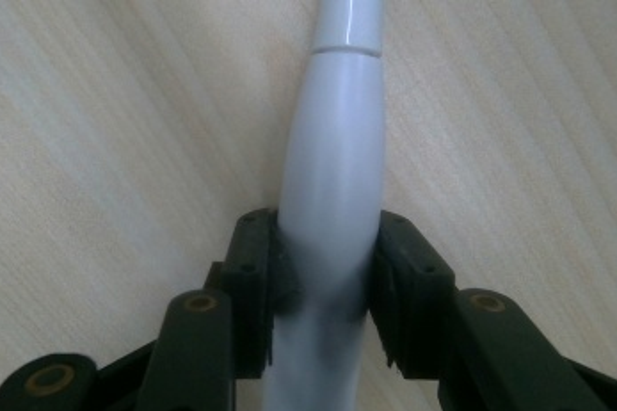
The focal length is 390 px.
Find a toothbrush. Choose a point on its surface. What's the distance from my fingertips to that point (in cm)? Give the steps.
Where the fingertips would meet: pixel (314, 235), depth ~ 11.2 cm
Toothbrush: pixel (329, 200), depth ~ 8.0 cm
Forward = object depth - fingertip depth = 8.0 - 11.2 = -3.2 cm
Right of the fingertips ~ 0.1 cm
Down from the fingertips ~ -0.9 cm
Straight-line distance = sqrt(forward**2 + right**2 + down**2) = sqrt((-3.2)**2 + 0.1**2 + (-0.9)**2) = 3.3 cm
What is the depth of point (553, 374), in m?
0.053
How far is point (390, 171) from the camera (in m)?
0.110
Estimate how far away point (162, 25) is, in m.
0.100
